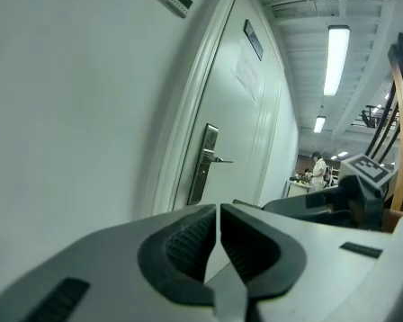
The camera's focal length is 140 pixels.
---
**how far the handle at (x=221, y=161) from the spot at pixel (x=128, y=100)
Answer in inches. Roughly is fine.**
15

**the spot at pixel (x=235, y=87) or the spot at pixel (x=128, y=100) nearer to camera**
spot at pixel (x=128, y=100)

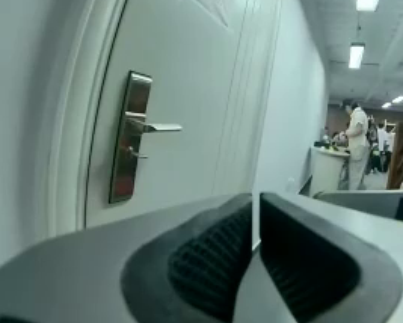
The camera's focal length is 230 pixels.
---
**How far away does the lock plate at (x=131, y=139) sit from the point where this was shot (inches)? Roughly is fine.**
23

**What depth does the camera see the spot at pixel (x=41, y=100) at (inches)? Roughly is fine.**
16

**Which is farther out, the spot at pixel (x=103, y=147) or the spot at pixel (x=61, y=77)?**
spot at pixel (x=103, y=147)

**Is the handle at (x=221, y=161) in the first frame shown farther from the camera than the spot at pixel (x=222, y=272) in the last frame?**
yes

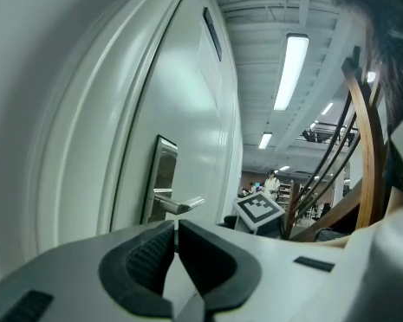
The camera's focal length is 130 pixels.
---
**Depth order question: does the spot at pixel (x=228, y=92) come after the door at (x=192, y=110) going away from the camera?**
yes

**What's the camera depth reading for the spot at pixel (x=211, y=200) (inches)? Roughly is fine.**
30

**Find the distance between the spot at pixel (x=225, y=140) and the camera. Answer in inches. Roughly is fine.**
36

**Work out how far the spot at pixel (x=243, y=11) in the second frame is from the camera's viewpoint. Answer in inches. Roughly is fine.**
33

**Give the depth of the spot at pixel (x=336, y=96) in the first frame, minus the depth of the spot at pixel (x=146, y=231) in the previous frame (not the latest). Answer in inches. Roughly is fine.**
60

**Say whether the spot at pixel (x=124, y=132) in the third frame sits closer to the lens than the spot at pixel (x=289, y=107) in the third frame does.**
yes

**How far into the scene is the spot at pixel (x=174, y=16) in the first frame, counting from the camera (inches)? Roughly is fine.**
11

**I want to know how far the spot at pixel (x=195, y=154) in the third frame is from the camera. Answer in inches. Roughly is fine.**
17

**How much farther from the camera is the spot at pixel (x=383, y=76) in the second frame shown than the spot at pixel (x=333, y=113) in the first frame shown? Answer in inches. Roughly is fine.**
28

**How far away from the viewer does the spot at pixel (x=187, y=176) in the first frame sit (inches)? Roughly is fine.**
20

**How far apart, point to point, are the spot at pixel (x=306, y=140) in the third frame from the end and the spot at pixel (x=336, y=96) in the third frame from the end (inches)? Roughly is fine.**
79

